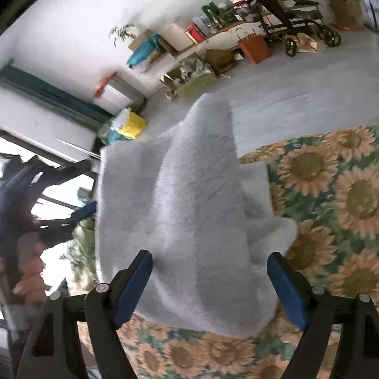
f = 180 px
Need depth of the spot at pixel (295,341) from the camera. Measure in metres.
0.102m
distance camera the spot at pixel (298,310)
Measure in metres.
0.053m
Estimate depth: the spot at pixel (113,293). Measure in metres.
0.067m
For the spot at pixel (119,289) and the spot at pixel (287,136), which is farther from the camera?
the spot at pixel (287,136)
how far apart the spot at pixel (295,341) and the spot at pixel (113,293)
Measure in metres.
0.171m
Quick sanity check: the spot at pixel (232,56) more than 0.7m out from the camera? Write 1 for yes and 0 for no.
1
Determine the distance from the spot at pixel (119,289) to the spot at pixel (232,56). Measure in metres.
1.843m
